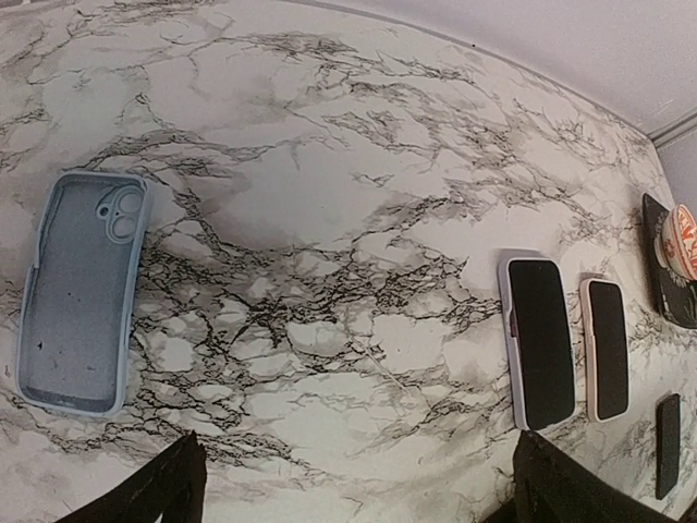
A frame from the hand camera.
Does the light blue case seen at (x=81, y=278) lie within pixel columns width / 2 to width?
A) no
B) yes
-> A) no
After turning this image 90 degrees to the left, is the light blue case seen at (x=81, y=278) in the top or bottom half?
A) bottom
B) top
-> A) bottom
